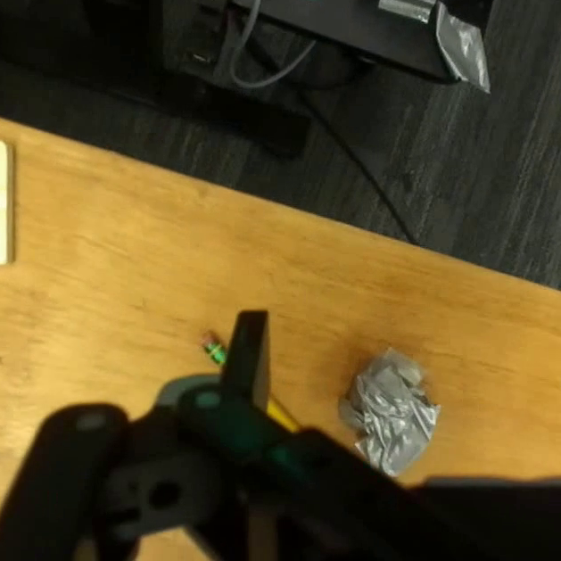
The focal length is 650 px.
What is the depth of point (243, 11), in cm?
45.0
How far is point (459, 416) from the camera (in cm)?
33.7
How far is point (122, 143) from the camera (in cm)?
116.7
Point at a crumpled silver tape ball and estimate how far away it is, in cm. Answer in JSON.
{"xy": [394, 415], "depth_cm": 30.7}
